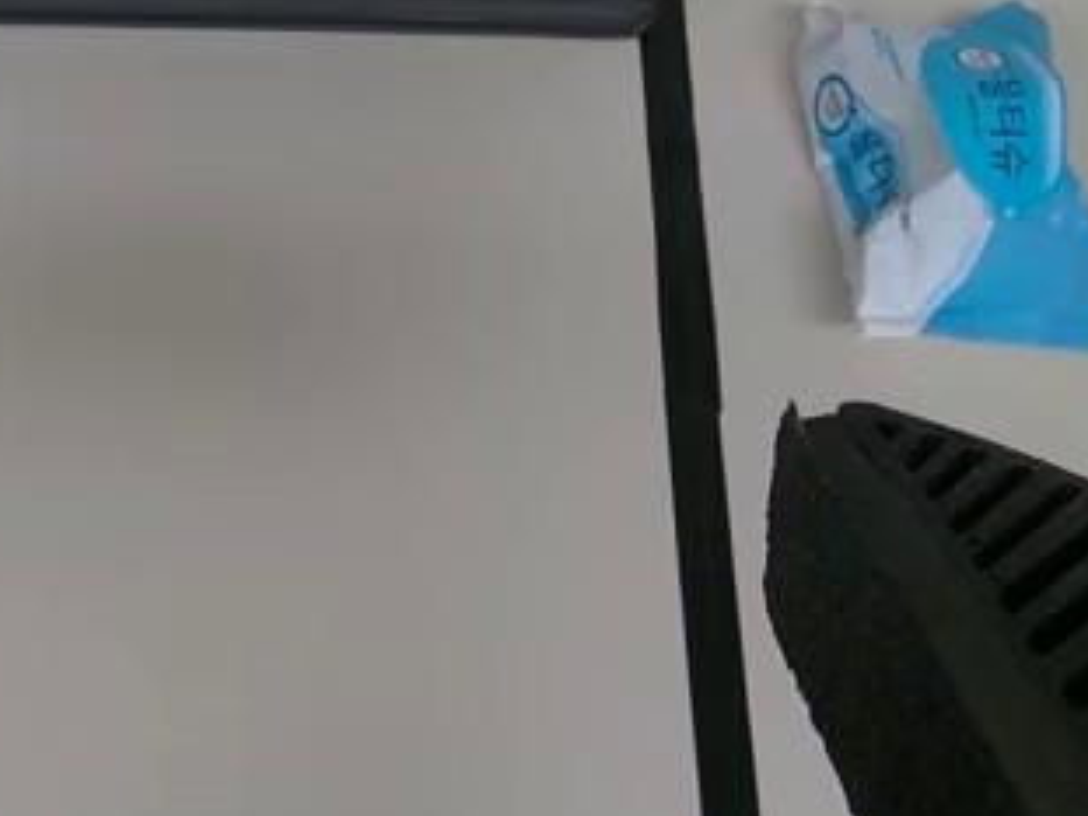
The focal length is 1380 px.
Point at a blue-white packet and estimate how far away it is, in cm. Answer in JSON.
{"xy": [974, 236], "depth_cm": 45.1}
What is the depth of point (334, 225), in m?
0.502
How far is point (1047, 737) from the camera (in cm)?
7.5
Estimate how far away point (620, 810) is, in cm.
41.6
